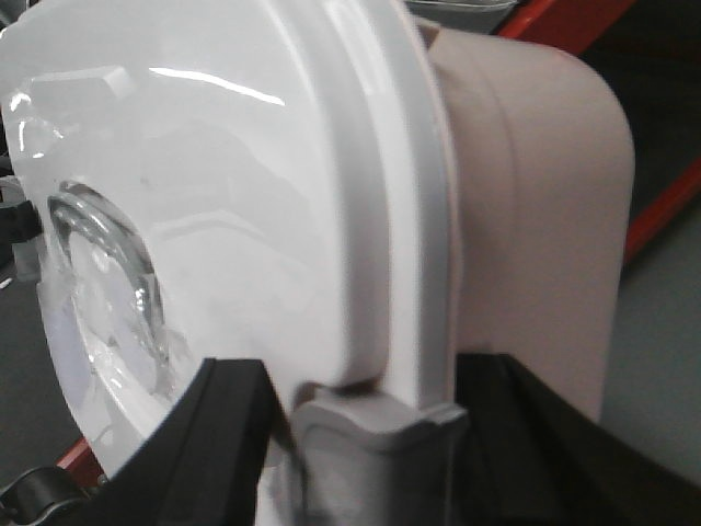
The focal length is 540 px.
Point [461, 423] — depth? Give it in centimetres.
9.0 centimetres.
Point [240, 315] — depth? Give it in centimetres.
12.7 centimetres.
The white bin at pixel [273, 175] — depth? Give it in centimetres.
10.3 centimetres.
